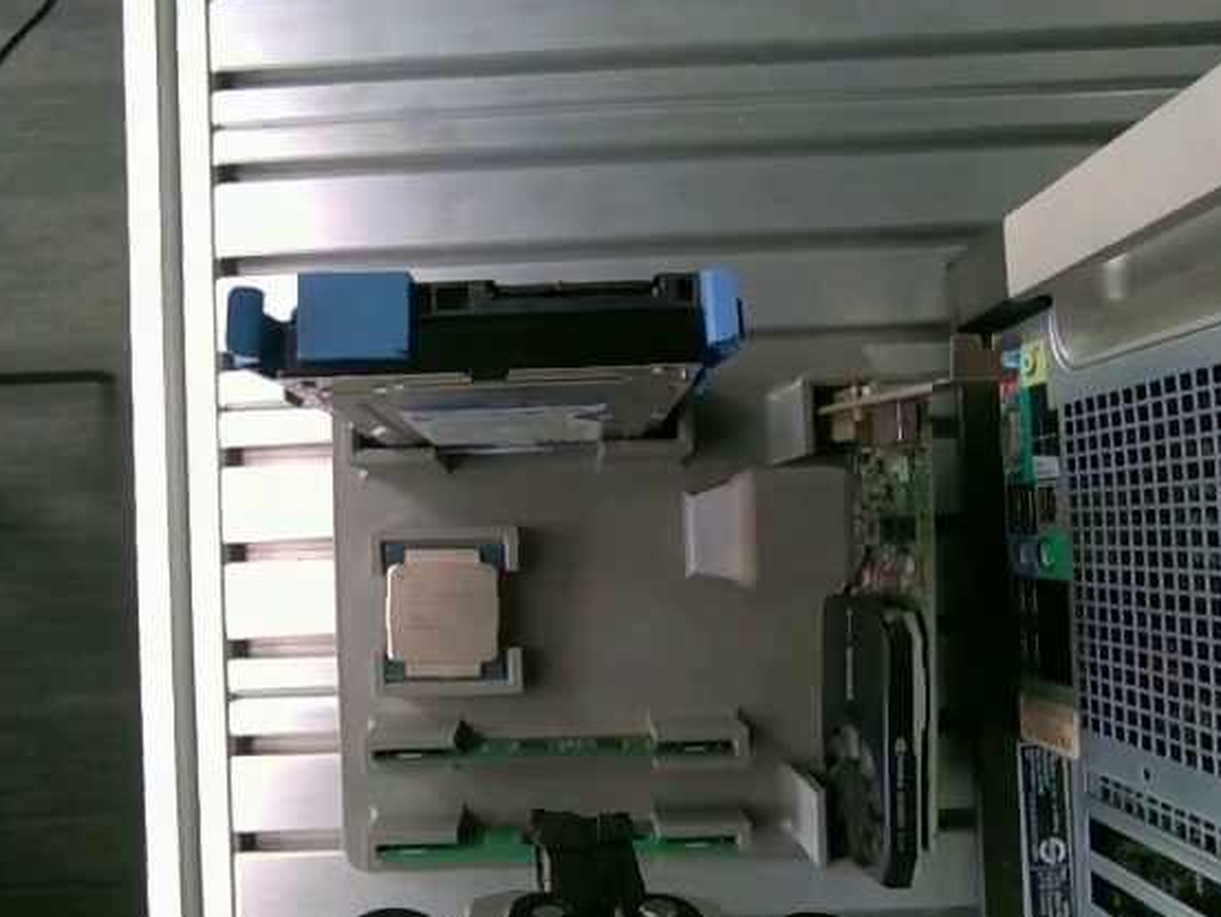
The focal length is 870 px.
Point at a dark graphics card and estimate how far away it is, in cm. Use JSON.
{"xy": [880, 732], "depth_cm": 27.7}
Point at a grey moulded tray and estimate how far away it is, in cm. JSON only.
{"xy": [589, 620], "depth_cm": 34.7}
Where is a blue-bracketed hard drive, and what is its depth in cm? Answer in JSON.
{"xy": [490, 386], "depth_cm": 21.3}
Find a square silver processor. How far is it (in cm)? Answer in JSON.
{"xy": [450, 611], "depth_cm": 33.5}
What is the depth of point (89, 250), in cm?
124.3
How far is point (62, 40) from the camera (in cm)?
126.2
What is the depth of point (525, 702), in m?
0.347
